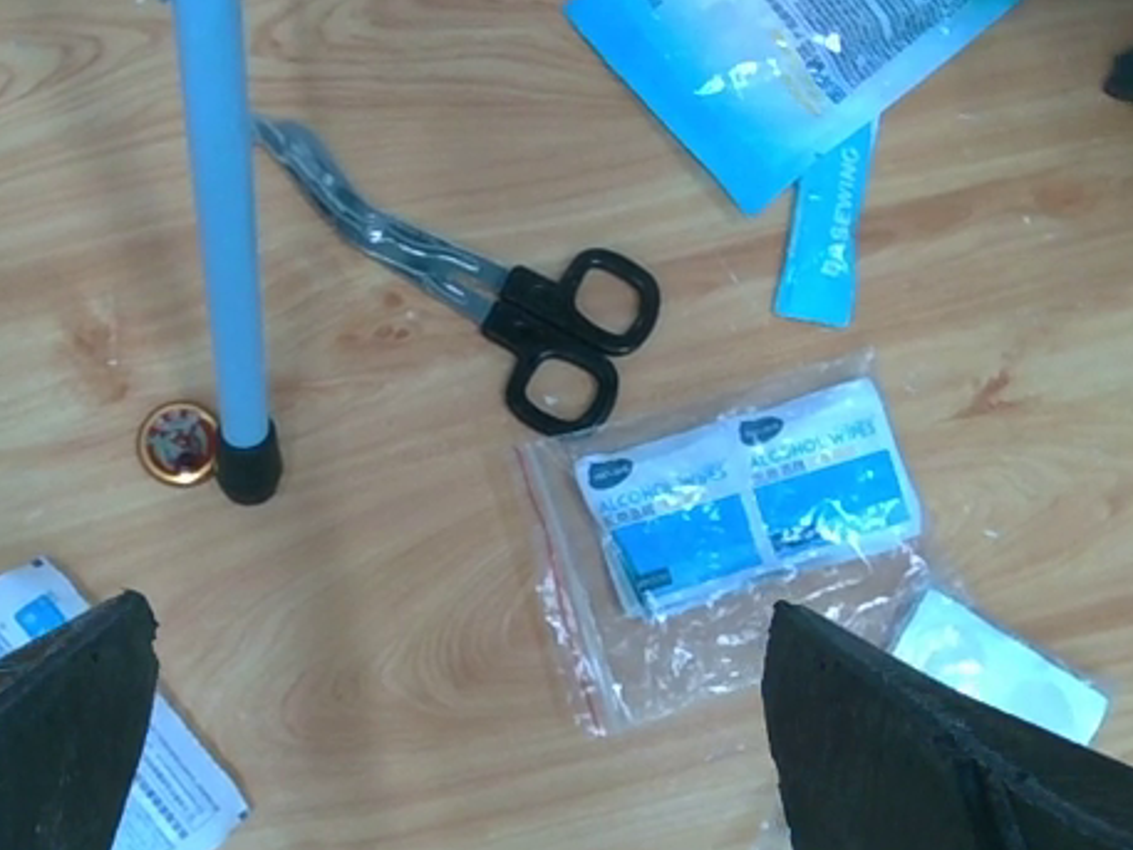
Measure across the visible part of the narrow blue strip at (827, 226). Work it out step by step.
True size ≈ 6.2 cm
Endpoints: (811, 321), (843, 140)
Size in pixels = √((843 - 811)² + (321 - 140)²) = 184 px
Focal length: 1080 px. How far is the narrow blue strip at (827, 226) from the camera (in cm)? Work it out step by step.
Distance = focal length × true size / size in pixels = 1080 × 6.2 / 184 = 36.4 cm
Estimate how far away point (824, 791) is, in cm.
12.5
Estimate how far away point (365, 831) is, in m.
0.316
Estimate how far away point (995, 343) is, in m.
0.349
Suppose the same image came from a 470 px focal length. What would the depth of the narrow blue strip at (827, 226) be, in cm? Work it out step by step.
Distance = focal length × true size / size in pixels = 470 × 6.2 / 184 = 15.8 cm
